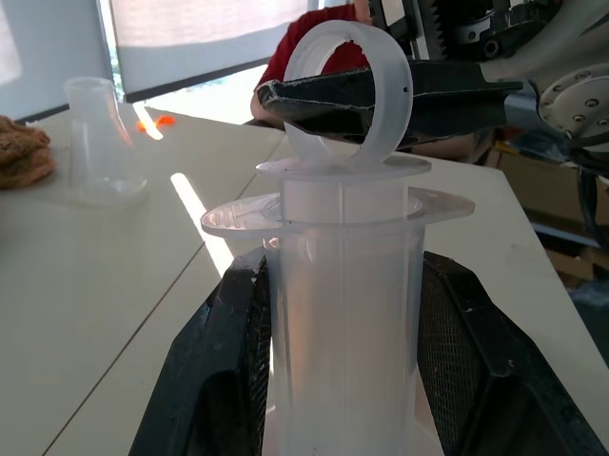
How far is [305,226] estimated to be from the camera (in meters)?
0.08

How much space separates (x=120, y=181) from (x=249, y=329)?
45.8 cm

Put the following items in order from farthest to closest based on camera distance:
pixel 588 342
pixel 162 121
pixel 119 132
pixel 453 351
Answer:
pixel 162 121, pixel 119 132, pixel 588 342, pixel 453 351

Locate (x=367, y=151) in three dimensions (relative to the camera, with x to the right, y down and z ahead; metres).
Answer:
(0.013, -0.016, 0.077)

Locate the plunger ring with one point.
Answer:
[391, 93]

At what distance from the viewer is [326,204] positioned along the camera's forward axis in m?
0.08

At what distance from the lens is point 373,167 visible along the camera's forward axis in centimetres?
7.8

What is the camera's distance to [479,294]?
0.237 feet

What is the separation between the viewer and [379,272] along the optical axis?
0.08m

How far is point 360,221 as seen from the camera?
8.0cm

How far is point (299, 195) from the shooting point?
82 mm

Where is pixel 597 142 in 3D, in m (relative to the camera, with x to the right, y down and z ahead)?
(0.149, -0.044, 0.188)

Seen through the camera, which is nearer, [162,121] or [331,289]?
[331,289]

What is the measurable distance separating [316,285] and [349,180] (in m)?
0.03

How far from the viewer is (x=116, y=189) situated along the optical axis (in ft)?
1.49

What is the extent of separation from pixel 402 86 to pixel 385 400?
0.242 feet

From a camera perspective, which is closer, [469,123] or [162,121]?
[469,123]

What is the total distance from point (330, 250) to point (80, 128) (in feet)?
1.41
